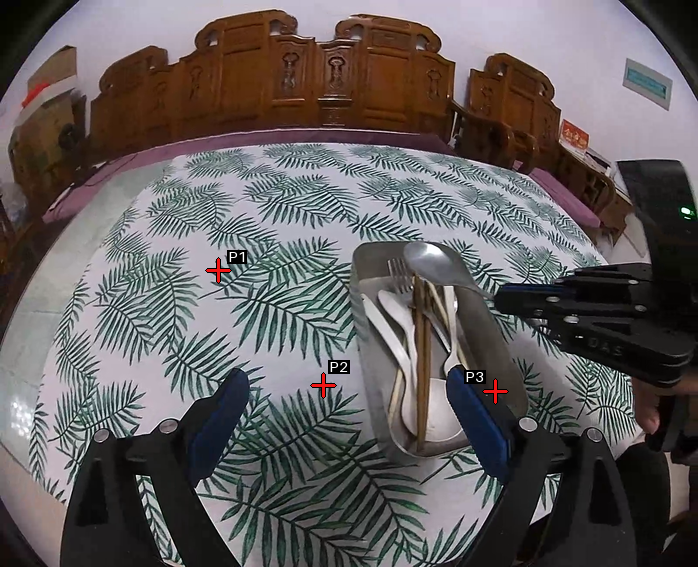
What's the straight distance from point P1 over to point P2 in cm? 19.3 centimeters
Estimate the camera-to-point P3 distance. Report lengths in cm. 21.6 centimeters
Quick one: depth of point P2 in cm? 22.8 centimeters
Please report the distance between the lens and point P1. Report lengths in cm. 30.4 centimeters
